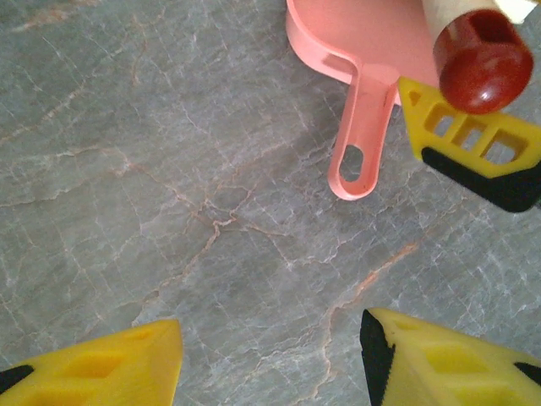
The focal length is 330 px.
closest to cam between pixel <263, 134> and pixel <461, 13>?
pixel <461, 13>
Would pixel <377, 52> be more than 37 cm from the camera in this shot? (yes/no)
no
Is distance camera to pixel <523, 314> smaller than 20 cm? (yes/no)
no
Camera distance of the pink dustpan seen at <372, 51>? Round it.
23 cm
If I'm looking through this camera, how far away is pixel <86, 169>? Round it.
20 cm
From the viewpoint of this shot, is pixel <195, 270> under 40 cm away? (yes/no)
yes
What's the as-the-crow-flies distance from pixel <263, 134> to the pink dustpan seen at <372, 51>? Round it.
10 cm
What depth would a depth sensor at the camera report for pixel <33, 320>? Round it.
19 cm
